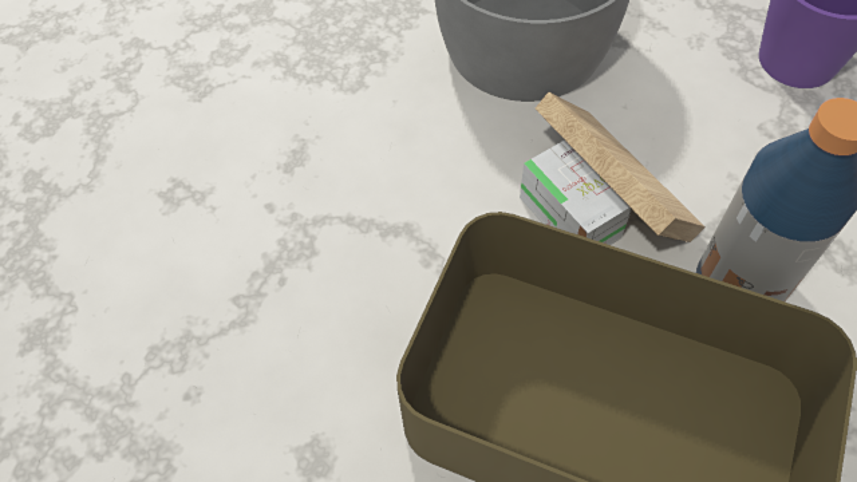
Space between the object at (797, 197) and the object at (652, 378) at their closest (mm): 26
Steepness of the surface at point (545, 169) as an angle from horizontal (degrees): 0
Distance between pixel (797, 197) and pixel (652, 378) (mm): 161
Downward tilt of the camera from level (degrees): 58
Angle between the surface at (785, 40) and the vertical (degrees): 8
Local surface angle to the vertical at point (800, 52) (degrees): 9
